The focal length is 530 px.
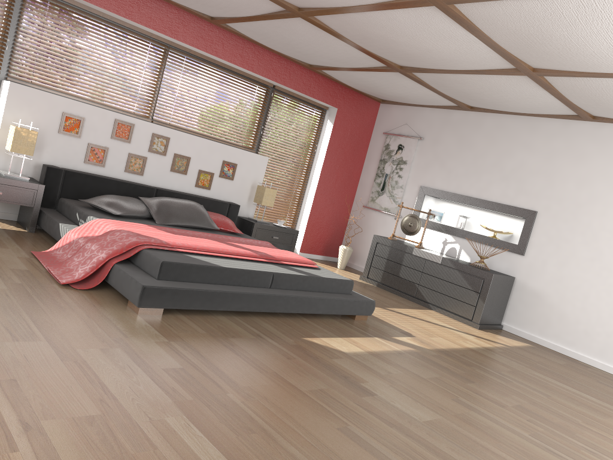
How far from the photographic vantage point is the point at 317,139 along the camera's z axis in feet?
24.3

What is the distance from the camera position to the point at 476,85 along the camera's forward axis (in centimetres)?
509

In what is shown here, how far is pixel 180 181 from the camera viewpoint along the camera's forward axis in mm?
5835

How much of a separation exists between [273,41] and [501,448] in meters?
4.34

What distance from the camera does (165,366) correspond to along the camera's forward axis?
2.53 meters

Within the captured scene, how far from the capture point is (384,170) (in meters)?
7.49

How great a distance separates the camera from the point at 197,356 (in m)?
2.76

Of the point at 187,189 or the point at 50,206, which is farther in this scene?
the point at 187,189

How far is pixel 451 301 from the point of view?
5.86 meters

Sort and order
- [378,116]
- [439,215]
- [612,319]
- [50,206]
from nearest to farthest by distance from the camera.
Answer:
[50,206], [612,319], [439,215], [378,116]

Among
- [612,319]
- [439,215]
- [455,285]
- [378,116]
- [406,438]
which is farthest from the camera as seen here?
[378,116]

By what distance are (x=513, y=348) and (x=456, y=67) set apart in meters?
2.68

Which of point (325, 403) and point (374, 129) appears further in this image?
point (374, 129)

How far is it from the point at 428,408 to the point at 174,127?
426cm

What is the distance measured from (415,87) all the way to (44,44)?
378 centimetres

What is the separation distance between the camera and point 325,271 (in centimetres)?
467

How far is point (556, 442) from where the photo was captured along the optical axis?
9.55 feet

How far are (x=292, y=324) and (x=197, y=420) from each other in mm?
1796

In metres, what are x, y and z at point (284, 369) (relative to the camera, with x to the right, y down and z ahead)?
(-0.12, 0.76, 2.92)

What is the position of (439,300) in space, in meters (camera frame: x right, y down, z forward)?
(1.50, 0.80, 5.97)

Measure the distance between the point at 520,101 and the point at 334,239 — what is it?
3384mm

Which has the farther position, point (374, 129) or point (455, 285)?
point (374, 129)

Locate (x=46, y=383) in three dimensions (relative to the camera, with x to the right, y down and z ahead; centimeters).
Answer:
(-101, 60, 207)
